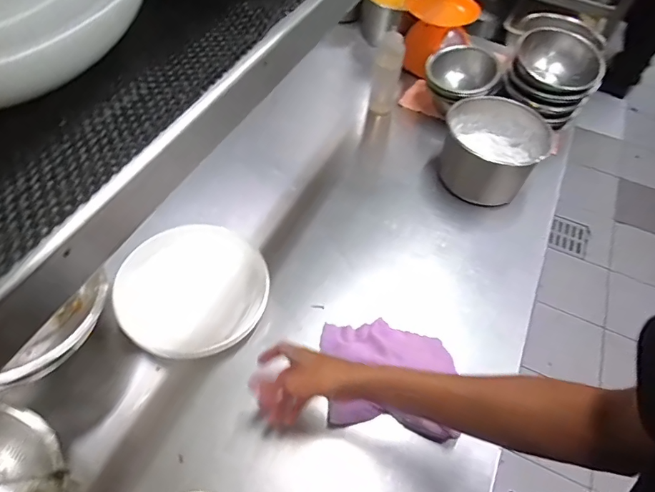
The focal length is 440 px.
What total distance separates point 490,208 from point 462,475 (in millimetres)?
482

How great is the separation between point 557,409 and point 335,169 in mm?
580

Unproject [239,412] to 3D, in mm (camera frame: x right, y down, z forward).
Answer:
(-125, 237, 635)

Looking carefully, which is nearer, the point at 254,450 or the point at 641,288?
the point at 254,450

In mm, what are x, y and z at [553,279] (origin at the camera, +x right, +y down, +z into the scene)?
(914, 137, 1798)

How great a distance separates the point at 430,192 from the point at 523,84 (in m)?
0.276

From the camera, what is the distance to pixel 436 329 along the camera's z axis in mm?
779

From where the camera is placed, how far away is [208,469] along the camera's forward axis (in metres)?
0.574

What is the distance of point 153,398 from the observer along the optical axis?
62.0 centimetres

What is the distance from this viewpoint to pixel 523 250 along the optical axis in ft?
2.643

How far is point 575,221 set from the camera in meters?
1.979

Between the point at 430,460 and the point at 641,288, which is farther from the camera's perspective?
the point at 641,288

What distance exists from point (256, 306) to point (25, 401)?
1.059ft

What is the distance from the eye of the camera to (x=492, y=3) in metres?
1.673

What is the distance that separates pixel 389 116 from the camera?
1010 millimetres

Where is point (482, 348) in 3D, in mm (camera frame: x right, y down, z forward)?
(264, 175, 759)

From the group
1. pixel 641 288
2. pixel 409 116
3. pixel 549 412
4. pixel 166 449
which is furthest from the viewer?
pixel 641 288

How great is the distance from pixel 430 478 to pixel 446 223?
1.452 feet

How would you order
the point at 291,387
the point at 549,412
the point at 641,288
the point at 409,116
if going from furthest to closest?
1. the point at 641,288
2. the point at 409,116
3. the point at 291,387
4. the point at 549,412

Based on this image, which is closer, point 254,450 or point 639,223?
point 254,450

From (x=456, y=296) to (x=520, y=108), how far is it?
0.412 metres

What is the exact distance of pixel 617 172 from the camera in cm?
216.1

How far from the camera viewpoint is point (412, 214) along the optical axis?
85.4cm
